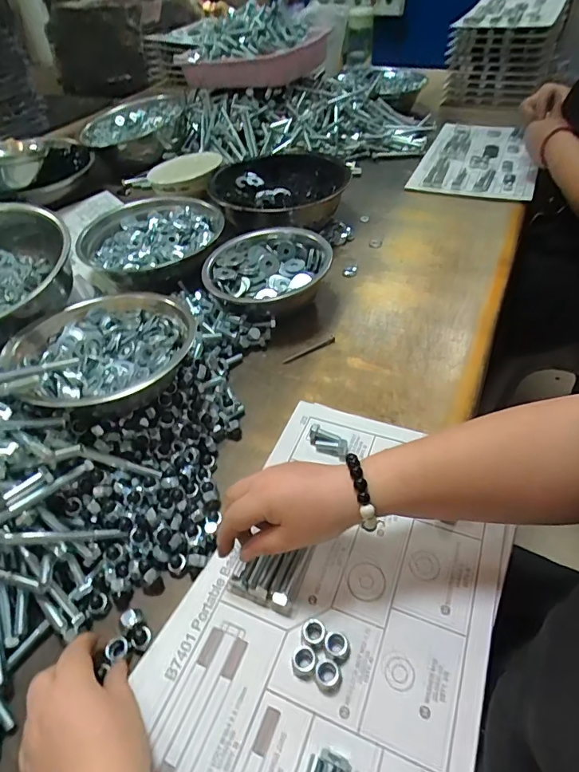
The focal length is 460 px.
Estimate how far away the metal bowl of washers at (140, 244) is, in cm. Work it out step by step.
Edge pixels: (75, 242), (219, 240)
True size: about 22.8 cm
Apparent size = sqrt((219 - 75)^2 + (242 - 240)^2) = 144 px
Distance from the camera = focal length * true size / apparent size = 460 * 22.8 / 144 = 72.8 cm
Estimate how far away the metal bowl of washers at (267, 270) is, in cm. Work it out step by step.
Edge pixels: (201, 271), (329, 270)
True size: about 17.8 cm
Apparent size = sqrt((329 - 201)^2 + (271 - 270)^2) = 128 px
Distance from the camera = focal length * true size / apparent size = 460 * 17.8 / 128 = 64.0 cm
